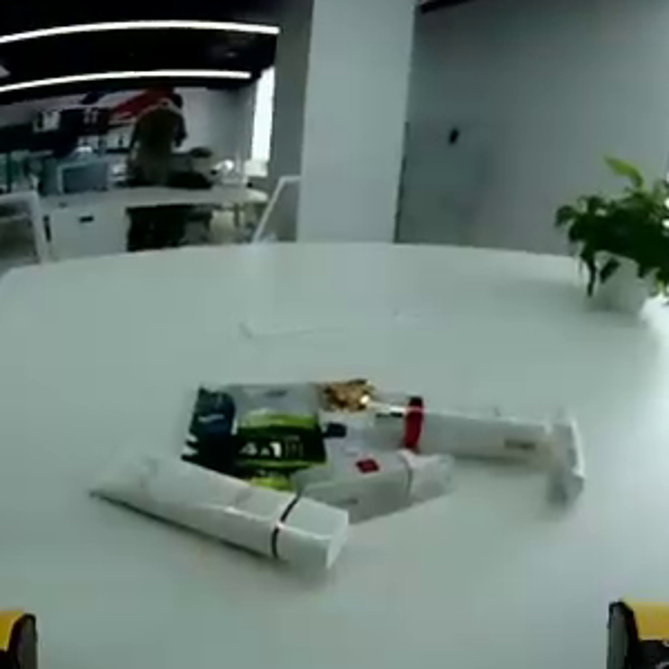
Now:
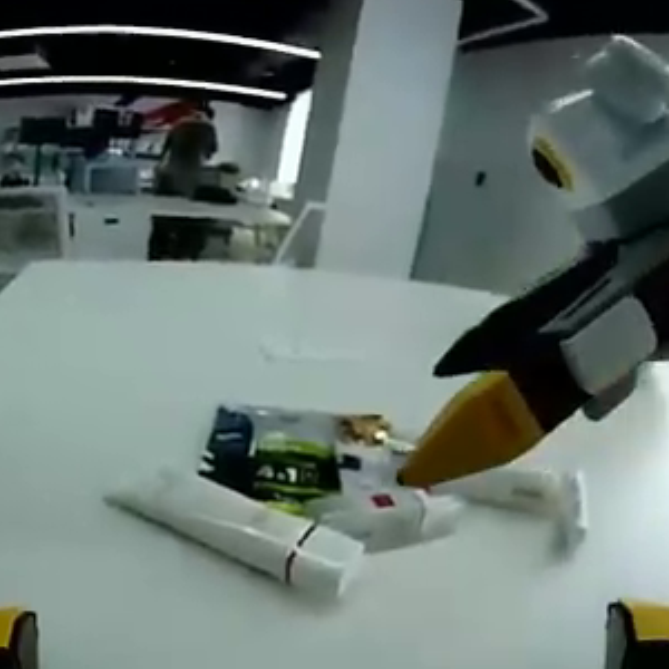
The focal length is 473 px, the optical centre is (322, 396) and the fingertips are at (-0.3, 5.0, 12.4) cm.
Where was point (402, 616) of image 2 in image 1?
[395, 583]
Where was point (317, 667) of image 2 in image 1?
[311, 644]
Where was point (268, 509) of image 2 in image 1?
[252, 487]
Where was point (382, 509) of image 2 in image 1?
[367, 475]
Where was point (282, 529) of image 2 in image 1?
[264, 506]
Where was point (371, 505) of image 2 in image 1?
[356, 471]
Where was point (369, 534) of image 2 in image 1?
[354, 501]
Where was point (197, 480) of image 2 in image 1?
[180, 465]
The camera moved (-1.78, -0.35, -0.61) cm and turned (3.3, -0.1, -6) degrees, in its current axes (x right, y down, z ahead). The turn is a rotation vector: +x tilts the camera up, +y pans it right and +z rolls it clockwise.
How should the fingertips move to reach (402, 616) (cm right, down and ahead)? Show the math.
Match in image 1: (395, 583)
Lens distortion: too large to triangulate
Depth by eye ≈ 27.1 cm
Right of the camera ≈ 5.0 cm
Down from the camera ≈ 13.8 cm
Offset = (right, down, depth) - fingertips = (5.0, 13.8, 27.1) - (-0.3, 5.0, 12.4) = (5.3, 8.8, 14.7) cm
Would the fingertips close on that exact spot? no
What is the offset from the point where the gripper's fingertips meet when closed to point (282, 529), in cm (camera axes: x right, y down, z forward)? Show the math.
Match in image 1: (264, 506)
Lens distortion: small
Corrected for the turn = (264, 506) rotated by (-3.3, 0.1, 6) degrees = (251, 528)
Shift in x = 251 - 282 = -31 px
Pixels from centre = 251 - 322 = -71 px
Depth = (focal length · move right - pixels from centre · move ahead) / shift = (473 · (-1.78) - (-71) · (-0.61)) / (-31) = (-841.94 - 43.31) / (-31) = -885.25 / (-31) = 28.6 cm
Right of the camera ≈ -2.5 cm
Down from the camera ≈ 8.3 cm
Offset = (right, down, depth) - fingertips = (-2.5, 8.3, 28.6) - (-0.3, 5.0, 12.4) = (-2.2, 3.3, 16.2) cm
Would the fingertips close on that exact spot? no
